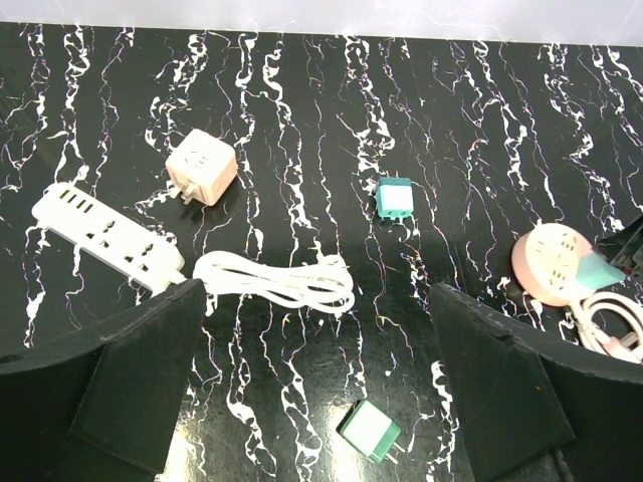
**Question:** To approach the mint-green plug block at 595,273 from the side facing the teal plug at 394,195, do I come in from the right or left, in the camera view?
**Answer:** left

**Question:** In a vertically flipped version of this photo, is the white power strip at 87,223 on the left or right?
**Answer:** left

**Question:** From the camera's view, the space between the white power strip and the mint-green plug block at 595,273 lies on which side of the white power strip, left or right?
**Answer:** right

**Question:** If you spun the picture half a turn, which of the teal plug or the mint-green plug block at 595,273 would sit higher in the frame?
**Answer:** the mint-green plug block

